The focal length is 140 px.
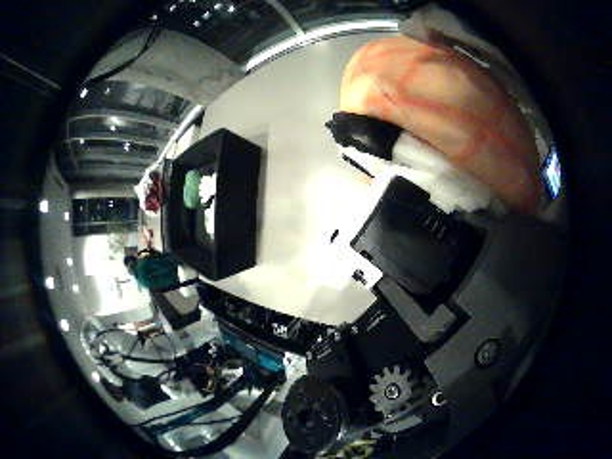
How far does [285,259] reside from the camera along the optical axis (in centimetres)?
36.9

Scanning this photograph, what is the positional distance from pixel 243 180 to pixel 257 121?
0.237 meters

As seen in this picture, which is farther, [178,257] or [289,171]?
[178,257]

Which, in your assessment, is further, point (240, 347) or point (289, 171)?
point (240, 347)

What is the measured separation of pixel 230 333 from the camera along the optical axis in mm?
431

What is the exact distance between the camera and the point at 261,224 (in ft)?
1.319

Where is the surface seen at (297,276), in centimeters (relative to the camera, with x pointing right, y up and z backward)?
(-1.7, -12.8, -35.6)

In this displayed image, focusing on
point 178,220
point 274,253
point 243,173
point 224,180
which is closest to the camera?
point 224,180

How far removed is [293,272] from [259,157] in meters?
0.335

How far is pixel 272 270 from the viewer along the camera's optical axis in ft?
1.283

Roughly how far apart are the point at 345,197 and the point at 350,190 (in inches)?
0.80

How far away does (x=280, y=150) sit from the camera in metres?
0.363

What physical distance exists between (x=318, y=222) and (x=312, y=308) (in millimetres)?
222

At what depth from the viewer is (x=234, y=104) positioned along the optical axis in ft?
1.499

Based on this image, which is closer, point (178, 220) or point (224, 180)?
point (224, 180)

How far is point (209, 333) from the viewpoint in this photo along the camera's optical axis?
16.99 inches

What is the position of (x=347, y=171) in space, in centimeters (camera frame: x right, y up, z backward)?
(9.2, 11.9, -29.2)

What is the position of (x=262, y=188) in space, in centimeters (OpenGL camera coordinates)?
(-11.7, 10.8, -39.3)

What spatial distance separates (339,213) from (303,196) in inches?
3.82

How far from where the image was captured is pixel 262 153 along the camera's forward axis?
0.390 m

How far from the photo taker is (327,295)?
0.322 m

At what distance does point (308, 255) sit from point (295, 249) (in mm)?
38

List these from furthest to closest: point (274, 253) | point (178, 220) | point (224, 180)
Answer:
1. point (178, 220)
2. point (274, 253)
3. point (224, 180)
